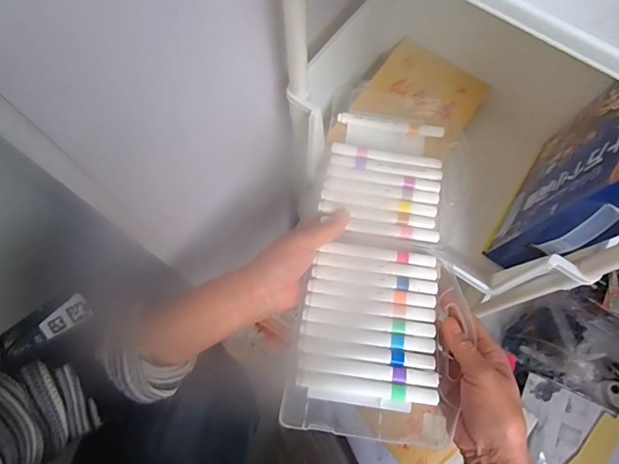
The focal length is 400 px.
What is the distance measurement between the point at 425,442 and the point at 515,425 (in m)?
0.075

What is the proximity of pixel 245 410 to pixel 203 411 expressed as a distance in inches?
2.09

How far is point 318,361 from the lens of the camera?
0.363m

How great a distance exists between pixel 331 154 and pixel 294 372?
0.240 m

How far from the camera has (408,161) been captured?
1.510 feet

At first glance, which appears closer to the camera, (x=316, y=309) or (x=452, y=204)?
(x=316, y=309)

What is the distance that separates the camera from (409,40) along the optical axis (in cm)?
52.8

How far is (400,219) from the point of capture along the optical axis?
43.1 centimetres

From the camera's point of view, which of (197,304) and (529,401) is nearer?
(197,304)

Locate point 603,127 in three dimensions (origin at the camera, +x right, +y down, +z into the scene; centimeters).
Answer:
(25.5, -9.0, 34.5)

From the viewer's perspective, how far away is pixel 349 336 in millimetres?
377

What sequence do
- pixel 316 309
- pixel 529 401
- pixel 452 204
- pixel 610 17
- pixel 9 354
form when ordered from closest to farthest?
pixel 610 17
pixel 9 354
pixel 316 309
pixel 452 204
pixel 529 401

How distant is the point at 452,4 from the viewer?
490mm

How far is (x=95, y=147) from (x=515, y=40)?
0.473m

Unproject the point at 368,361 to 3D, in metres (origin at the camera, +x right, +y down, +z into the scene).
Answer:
(0.054, 0.119, 0.364)

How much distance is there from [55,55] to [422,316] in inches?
13.52

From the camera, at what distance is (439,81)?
519 millimetres

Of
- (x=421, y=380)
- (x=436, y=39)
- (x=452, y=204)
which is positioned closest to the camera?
(x=421, y=380)

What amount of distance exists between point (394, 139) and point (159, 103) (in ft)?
0.882

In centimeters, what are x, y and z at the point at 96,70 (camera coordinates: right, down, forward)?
(-13.7, -10.4, 26.8)

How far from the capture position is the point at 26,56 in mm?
215

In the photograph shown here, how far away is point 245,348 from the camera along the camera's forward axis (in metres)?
0.741

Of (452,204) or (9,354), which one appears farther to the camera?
(452,204)
